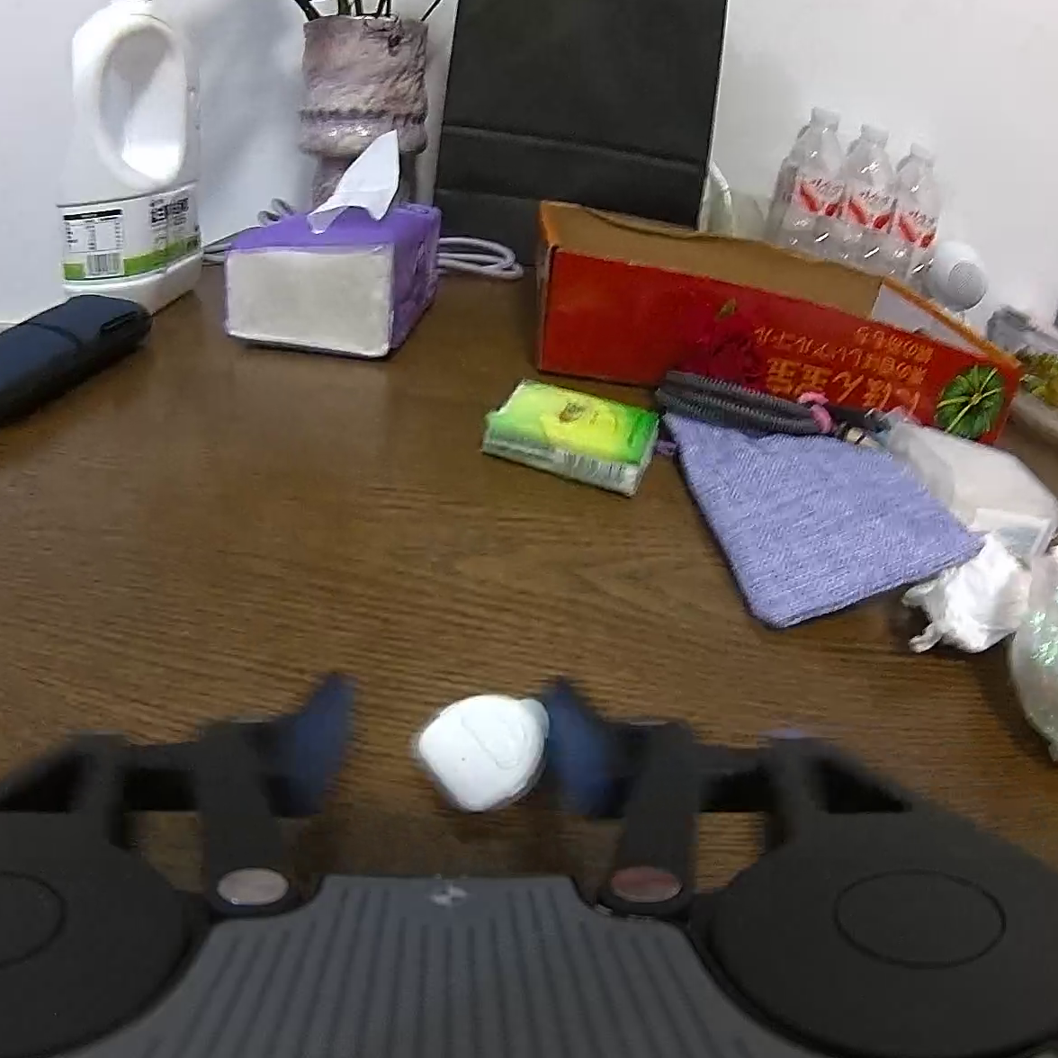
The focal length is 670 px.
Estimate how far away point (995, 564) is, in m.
0.188
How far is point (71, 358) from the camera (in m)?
0.310
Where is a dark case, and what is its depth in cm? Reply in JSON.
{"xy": [41, 360], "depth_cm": 29.5}
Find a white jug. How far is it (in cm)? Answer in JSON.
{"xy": [131, 148], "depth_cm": 38.1}
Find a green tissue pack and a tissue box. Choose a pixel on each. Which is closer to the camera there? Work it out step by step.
Green tissue pack: at (572, 436), depth ~ 26.4 cm
Tissue box: at (334, 283), depth ~ 34.4 cm
Compare the depths: 26.4 < 34.4
Closer to the camera: green tissue pack
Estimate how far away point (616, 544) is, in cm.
24.1
